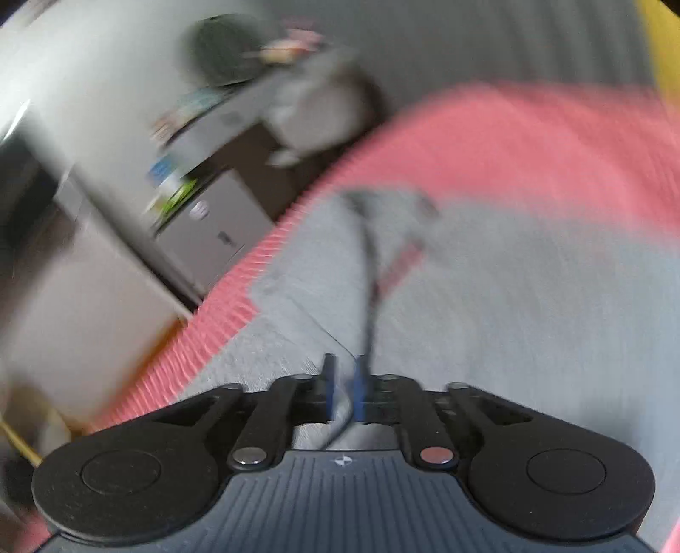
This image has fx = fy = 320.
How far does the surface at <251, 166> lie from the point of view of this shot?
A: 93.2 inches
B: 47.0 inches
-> B
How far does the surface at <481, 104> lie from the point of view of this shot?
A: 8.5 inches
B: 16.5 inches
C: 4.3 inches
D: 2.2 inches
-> B
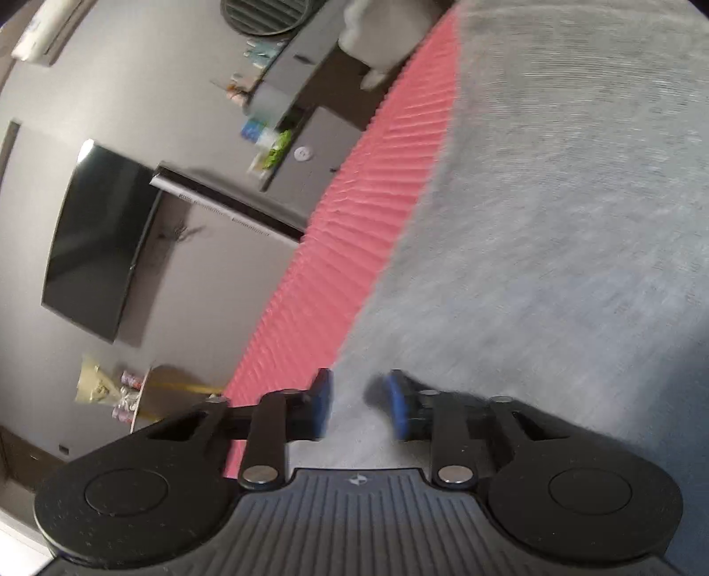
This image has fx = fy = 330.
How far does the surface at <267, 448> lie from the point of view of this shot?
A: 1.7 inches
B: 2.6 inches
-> B
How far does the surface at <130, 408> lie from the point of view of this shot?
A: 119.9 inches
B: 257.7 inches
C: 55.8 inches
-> C
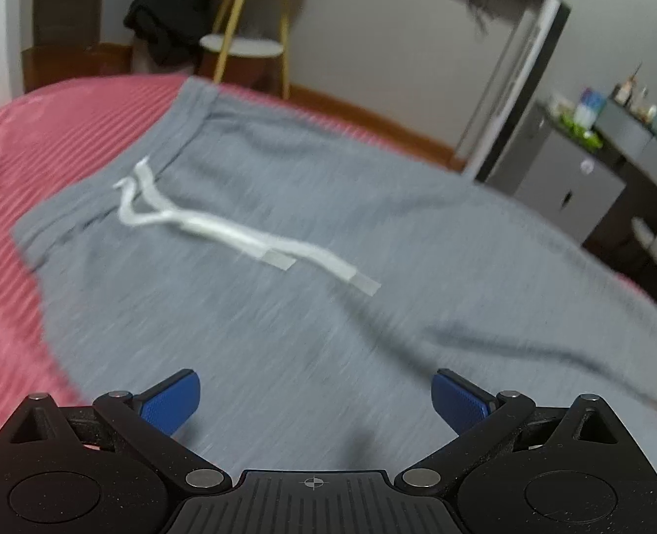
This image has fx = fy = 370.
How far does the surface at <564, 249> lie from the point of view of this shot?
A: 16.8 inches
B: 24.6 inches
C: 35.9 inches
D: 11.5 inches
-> A
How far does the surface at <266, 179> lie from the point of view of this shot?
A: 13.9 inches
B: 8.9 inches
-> A
